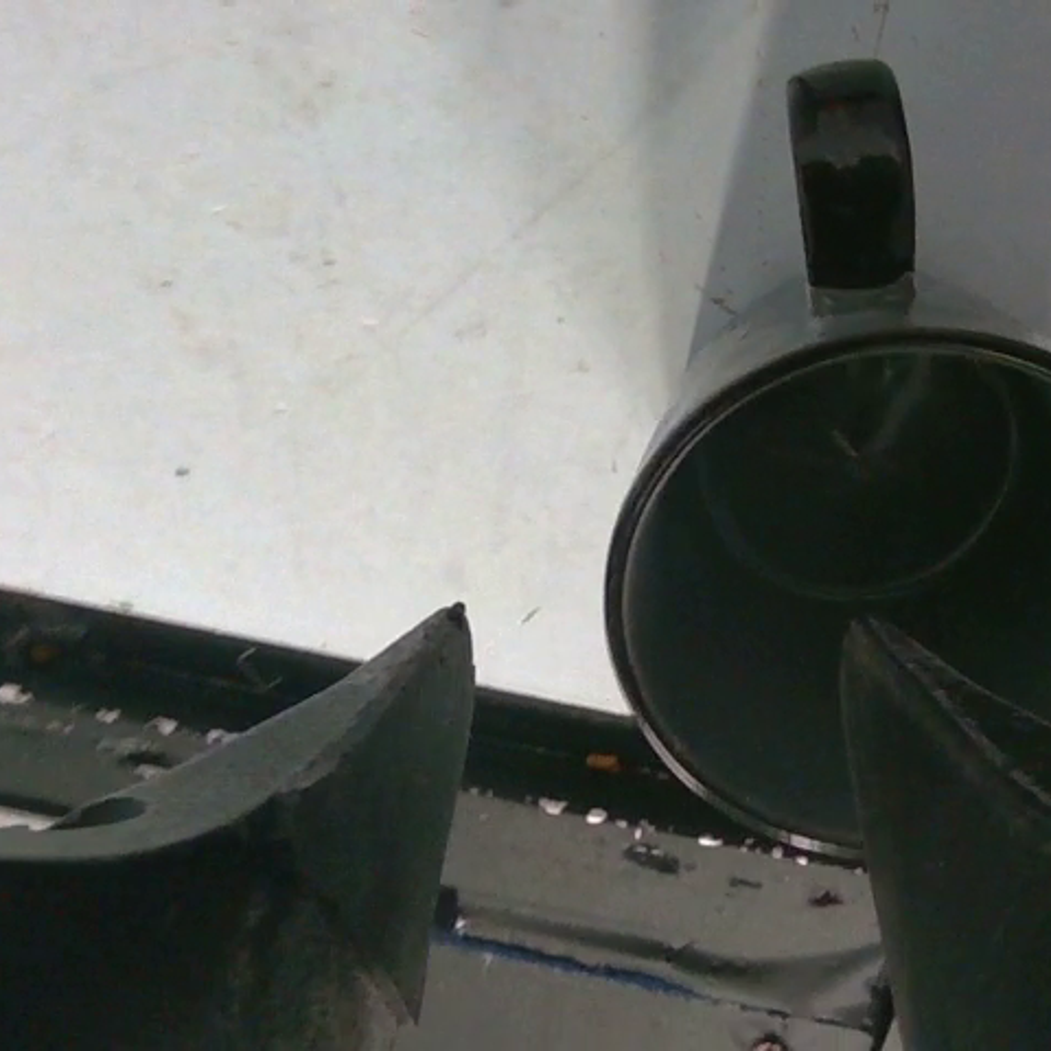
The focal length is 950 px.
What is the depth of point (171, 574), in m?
0.26
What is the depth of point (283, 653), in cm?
26.8
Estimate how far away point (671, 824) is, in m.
0.27
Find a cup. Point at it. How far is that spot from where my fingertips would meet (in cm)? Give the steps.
Where the fingertips would meet: at (656, 633), depth ≈ 14.9 cm
Cup: at (901, 471), depth ≈ 22.1 cm
Ahead = object depth - fingertip depth = 22.1 - 14.9 = 7.2 cm
Right of the fingertips ≈ 5.6 cm
Down from the fingertips ≈ -3.0 cm
Distance = √(ahead² + right² + down²) = √(7.2² + 5.6² + (-3.0)²) = 9.6 cm
